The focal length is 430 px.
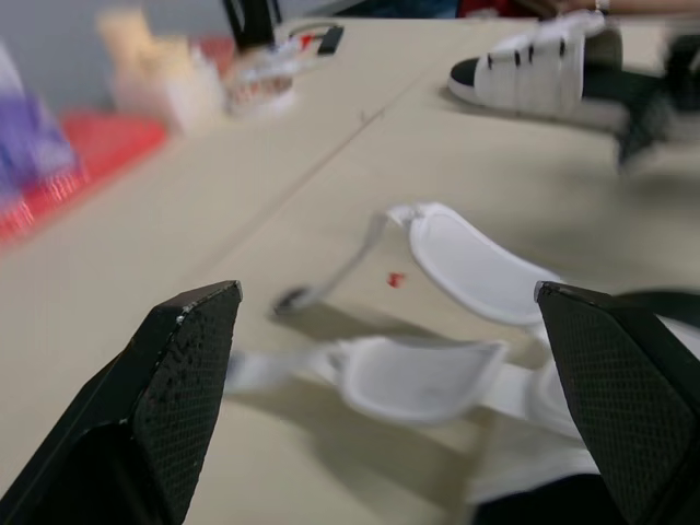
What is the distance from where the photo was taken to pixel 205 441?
0.077 metres

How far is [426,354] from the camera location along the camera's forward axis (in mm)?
186

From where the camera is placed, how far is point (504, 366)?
0.162m

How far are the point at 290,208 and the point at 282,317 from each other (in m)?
0.123

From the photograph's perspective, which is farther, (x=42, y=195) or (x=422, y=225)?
(x=42, y=195)

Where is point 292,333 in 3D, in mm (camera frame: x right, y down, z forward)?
(-34, 41, 250)

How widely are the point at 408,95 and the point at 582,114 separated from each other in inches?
7.31

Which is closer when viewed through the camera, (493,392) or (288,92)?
(493,392)

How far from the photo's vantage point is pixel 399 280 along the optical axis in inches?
10.47

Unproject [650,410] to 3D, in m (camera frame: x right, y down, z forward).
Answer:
(0.045, 0.022, 0.064)

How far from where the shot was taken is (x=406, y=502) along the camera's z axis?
0.565 feet

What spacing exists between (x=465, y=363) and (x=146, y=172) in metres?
0.421

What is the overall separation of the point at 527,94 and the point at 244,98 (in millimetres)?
342

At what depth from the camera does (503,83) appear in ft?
1.339

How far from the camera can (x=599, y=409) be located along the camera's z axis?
0.076 metres

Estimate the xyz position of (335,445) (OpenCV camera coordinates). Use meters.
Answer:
(-0.007, 0.083, 0.195)

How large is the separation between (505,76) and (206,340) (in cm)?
41.5

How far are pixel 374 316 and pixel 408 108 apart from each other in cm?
29.1

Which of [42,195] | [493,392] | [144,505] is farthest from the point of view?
[42,195]

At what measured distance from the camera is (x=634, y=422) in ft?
0.220

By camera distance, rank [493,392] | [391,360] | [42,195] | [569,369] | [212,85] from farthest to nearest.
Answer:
1. [212,85]
2. [42,195]
3. [391,360]
4. [493,392]
5. [569,369]

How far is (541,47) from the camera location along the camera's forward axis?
1.237ft
